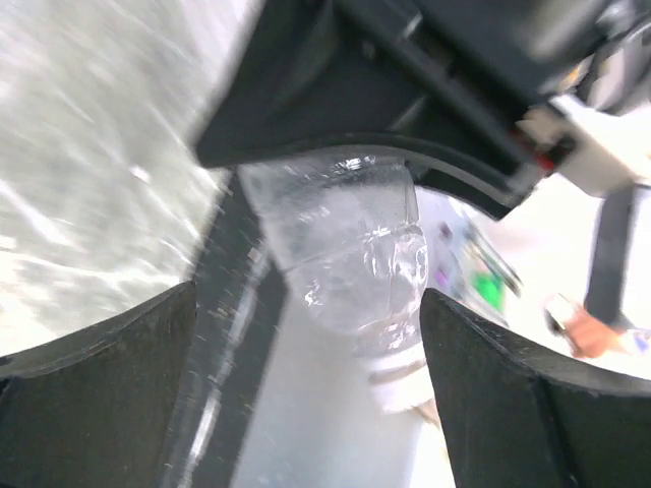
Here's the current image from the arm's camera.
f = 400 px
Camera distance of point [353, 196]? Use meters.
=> About 0.137 meters from the camera.
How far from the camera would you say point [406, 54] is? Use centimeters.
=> Roughly 10.4 centimeters.
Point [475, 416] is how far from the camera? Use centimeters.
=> Depth: 9.4 centimeters.
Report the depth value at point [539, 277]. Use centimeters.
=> Somewhere near 103.2 centimeters.
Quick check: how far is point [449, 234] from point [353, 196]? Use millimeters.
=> Somewhere around 608 millimeters.
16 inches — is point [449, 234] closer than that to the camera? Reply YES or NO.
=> NO
